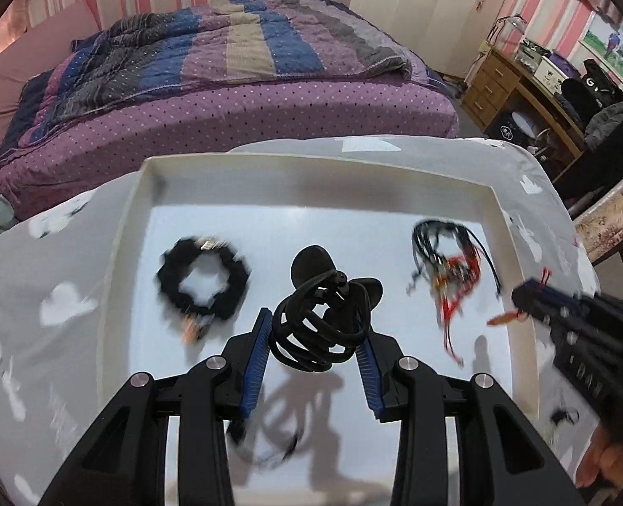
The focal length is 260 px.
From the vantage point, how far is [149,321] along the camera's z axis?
6.04 inches

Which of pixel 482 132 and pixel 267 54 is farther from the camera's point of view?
pixel 482 132

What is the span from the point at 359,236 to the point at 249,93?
2.378 feet

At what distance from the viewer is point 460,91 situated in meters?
1.954

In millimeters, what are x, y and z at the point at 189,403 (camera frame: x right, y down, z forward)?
(-32, 39, 54)

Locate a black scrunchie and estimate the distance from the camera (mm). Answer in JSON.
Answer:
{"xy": [204, 277], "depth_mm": 174}

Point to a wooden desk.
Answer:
(513, 88)

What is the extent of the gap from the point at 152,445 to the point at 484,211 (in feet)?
1.006

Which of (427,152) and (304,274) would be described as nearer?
(304,274)

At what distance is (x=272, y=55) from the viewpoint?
707mm

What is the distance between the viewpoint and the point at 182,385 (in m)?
0.061

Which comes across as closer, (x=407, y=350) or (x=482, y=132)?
(x=407, y=350)

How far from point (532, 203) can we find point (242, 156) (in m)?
0.389

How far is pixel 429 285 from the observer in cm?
19.8

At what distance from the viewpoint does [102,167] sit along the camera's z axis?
2.118 feet

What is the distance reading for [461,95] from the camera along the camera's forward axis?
190.8 centimetres

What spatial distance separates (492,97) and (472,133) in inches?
15.77

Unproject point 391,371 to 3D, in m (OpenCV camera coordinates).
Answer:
(0.025, 0.037, 0.073)

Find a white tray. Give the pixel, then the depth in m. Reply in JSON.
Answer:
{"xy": [134, 218], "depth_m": 0.160}

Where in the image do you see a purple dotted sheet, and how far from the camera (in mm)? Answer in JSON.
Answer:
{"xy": [227, 117], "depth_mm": 695}

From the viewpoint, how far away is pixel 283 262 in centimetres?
18.8
